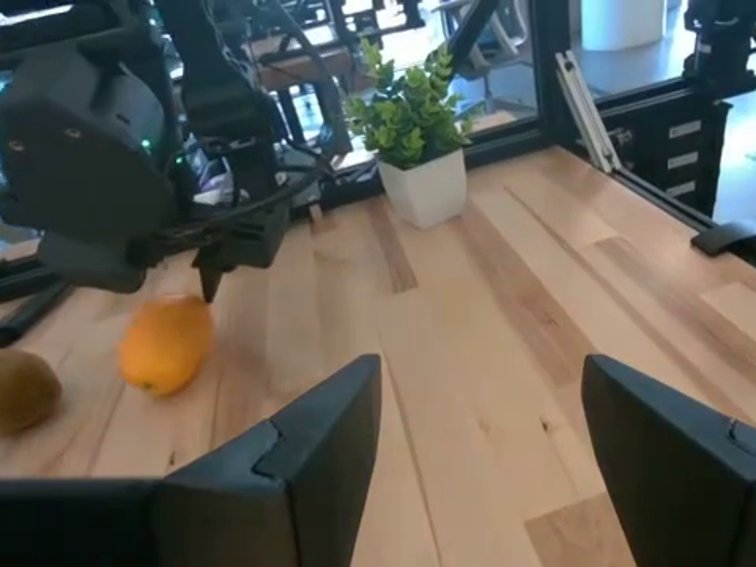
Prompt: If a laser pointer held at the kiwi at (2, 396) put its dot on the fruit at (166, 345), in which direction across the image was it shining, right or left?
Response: right

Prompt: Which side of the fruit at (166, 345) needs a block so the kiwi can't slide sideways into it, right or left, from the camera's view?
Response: left

